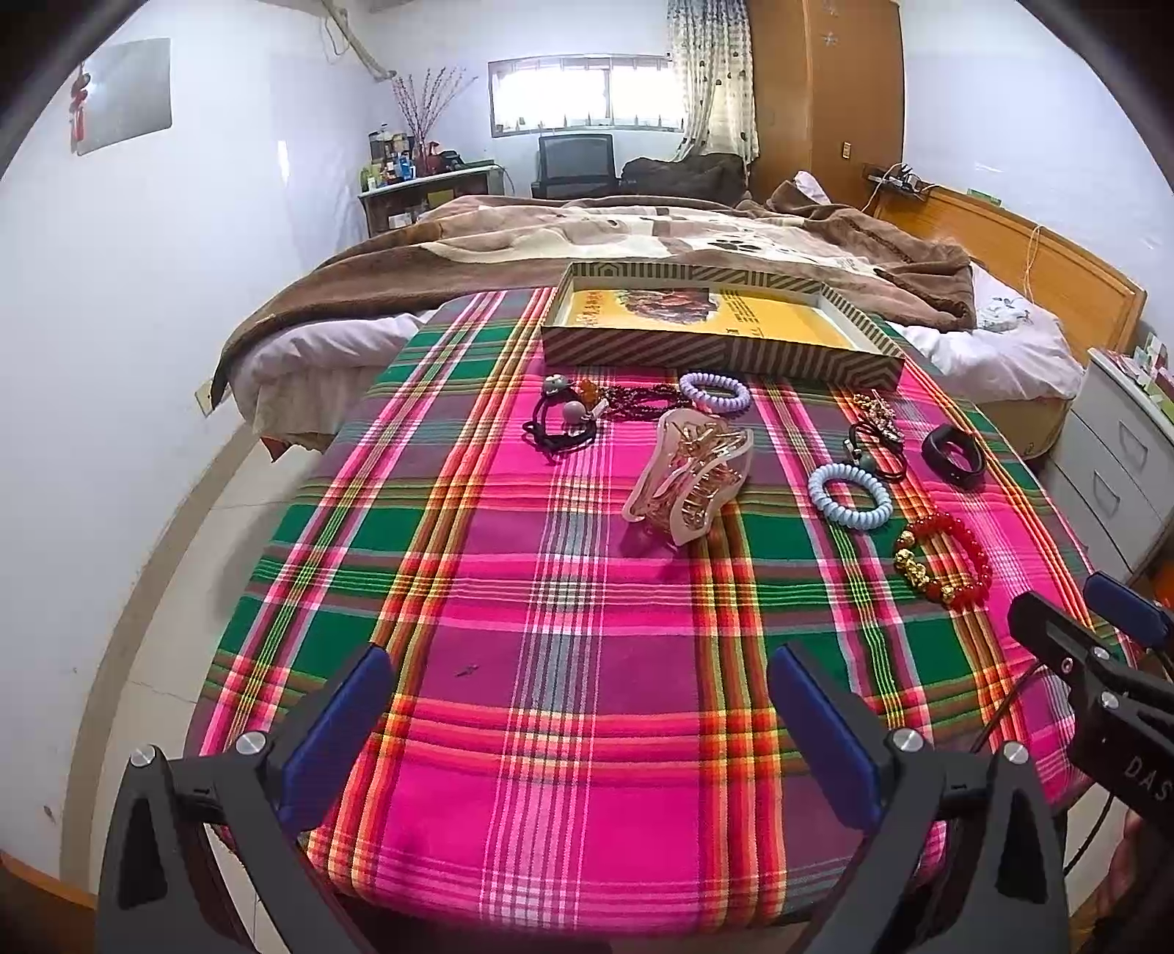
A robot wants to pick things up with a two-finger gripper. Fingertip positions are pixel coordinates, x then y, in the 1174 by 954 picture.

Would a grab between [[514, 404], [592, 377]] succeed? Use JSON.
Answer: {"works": true}

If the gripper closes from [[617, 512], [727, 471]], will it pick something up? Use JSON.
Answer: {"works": false, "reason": "finger_hits_object"}

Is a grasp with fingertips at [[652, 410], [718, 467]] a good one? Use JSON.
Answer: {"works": false, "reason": "finger_hits_object"}

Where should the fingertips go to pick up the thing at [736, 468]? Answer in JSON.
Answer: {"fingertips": [[635, 459], [745, 512]]}

